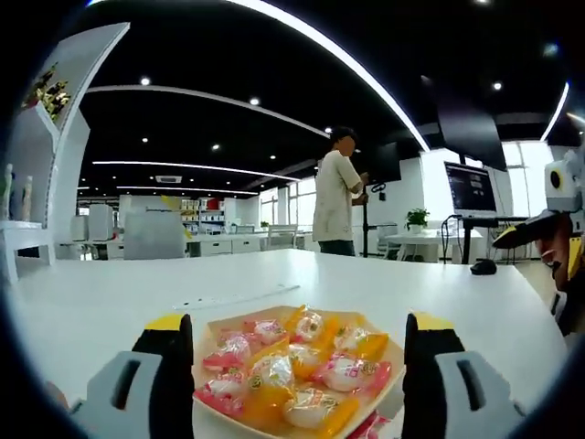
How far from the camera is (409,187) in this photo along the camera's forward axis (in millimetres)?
4170

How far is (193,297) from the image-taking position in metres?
0.350

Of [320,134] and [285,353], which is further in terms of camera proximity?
[320,134]

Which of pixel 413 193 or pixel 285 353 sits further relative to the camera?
pixel 413 193

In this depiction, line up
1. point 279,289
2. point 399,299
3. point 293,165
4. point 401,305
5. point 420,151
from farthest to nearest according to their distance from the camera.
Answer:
point 293,165
point 420,151
point 279,289
point 399,299
point 401,305

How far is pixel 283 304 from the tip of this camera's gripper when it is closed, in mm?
254

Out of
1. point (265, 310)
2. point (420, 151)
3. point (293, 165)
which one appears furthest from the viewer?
point (293, 165)

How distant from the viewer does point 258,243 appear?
2.504 meters

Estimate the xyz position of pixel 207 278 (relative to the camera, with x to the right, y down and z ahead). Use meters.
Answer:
(-0.266, 0.160, 0.500)

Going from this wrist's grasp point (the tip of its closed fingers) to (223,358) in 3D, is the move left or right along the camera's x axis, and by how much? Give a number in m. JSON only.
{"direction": "left", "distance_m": 0.067}

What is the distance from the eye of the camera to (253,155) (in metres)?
4.748

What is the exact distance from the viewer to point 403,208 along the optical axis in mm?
4272

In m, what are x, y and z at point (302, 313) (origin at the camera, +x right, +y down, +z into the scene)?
(0.004, 0.120, 0.238)

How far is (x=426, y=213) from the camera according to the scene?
2.329 meters

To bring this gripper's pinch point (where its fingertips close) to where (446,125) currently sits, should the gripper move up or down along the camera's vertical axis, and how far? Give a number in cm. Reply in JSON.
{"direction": "up", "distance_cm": 43.9}

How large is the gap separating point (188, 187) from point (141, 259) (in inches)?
211.80

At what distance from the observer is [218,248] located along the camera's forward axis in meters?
2.151

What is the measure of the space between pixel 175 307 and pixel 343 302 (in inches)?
12.90

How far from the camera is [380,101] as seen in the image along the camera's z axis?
256.2 cm

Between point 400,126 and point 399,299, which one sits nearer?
point 399,299

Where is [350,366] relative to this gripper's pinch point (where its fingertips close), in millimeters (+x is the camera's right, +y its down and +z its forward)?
(46, 71, 2)

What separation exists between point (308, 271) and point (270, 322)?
0.412 m

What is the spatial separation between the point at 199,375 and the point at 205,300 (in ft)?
0.845

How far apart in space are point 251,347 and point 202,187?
6.341 m

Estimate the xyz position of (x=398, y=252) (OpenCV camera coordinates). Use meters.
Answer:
(1.214, 0.363, 2.127)

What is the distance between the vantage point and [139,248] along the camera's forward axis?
0.951m

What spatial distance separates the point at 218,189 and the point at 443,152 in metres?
6.378
